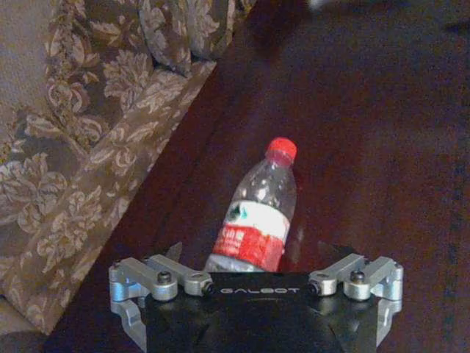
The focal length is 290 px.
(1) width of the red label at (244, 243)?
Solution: 30 mm
